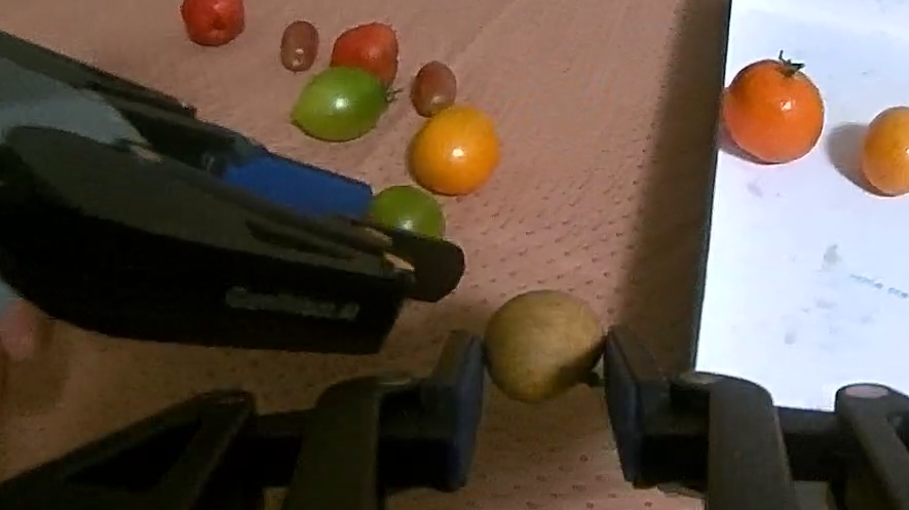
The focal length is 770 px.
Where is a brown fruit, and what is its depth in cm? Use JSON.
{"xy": [545, 337], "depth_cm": 14.0}
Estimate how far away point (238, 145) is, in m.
0.210
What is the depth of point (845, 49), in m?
0.369
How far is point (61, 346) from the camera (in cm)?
21.2
